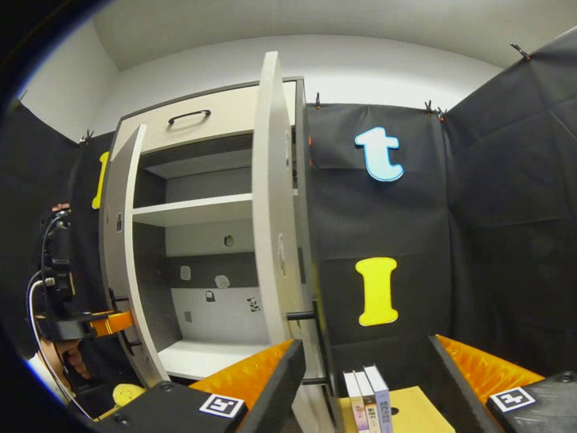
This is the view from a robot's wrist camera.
Query: Guess how far the spot at (364, 98) is from the lens.
Result: roughly 44.7 inches
Query: Estimate how far from the lens the spot at (456, 189) is.
Result: roughly 36.7 inches
Query: Tell me the distance from the camera to the spot at (409, 165).
Result: roughly 40.2 inches
Query: Which is the more distant of the spot at (490, 138) and the spot at (185, 364)?
Result: the spot at (490, 138)
